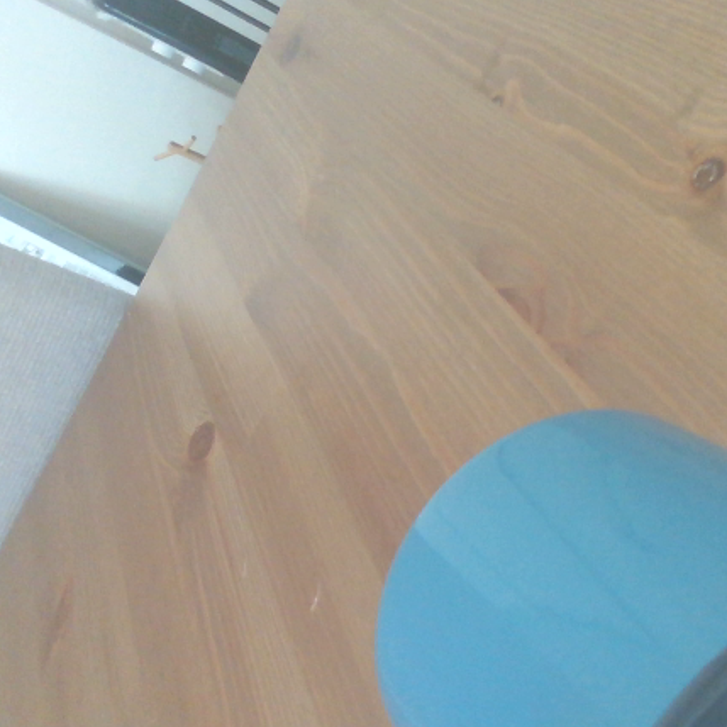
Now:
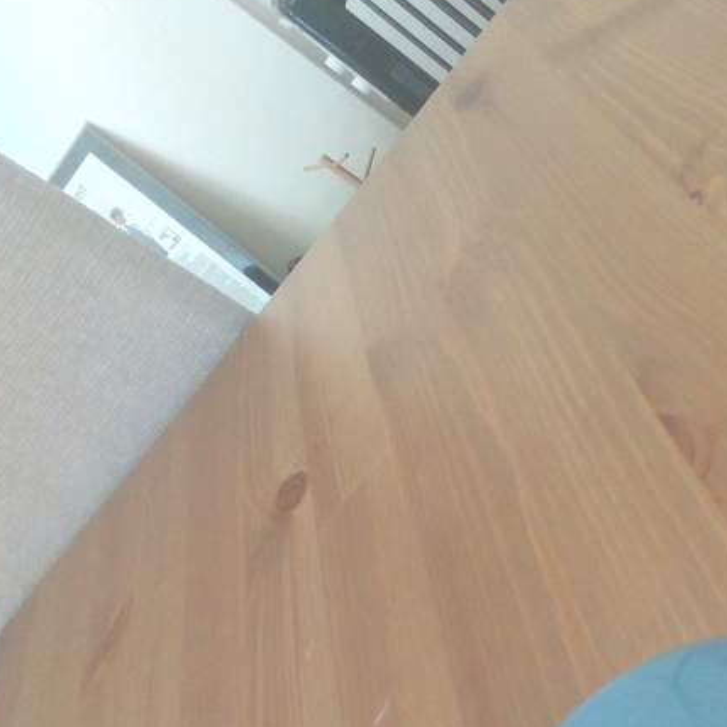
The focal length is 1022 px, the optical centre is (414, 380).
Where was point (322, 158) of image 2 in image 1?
[170, 145]
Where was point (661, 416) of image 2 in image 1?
[500, 290]
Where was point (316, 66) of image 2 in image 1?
[144, 55]
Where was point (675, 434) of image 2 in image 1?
[512, 302]
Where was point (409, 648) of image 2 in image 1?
[329, 538]
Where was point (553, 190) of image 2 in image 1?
[380, 120]
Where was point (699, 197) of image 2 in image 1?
[499, 100]
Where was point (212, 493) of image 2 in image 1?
[128, 465]
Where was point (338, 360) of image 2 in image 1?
[219, 315]
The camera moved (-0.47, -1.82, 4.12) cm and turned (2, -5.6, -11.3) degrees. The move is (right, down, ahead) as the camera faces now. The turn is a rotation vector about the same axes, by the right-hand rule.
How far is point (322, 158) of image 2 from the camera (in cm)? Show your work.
Match in image 1: (170, 145)
Lens distortion: small
With the camera's turn undone = (170, 145) rotated by (-2, 5.6, 11.3) degrees = (320, 153)
Parallax in y = 153 − 158 = -5 px, too small to triangulate
Depth by eye ≈ 198.2 cm
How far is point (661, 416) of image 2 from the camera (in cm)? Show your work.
Match in image 1: (500, 290)
Lens distortion: small
With the camera's turn undone = (500, 290) rotated by (-2, 5.6, 11.3) degrees = (614, 353)
Parallax in y = 353 − 416 = -63 px
Pixels from centre = 353 − 380 = -27 px
Depth = (focal length × move down − pixels from centre × move ahead) / parallax = (1022 × (-1.82) − (-27) × 4.12) / (-63) = (-1860.04 − (-111.24)) / (-63) = -1748.8 / (-63) = 27.8 cm
